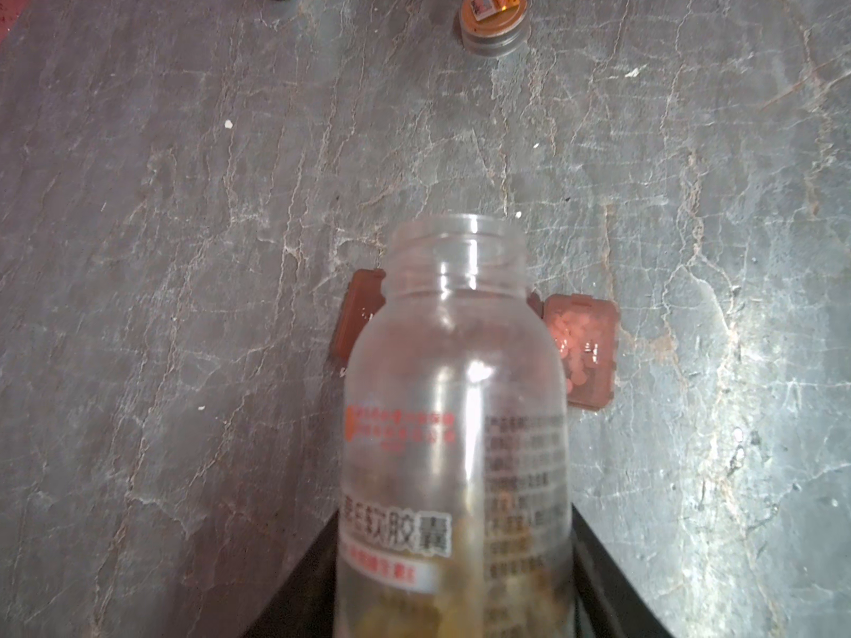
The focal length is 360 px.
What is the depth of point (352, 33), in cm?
23.7
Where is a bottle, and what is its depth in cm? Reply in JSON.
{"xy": [455, 506], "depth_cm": 5.9}
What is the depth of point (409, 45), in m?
0.22
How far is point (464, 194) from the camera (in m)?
0.19
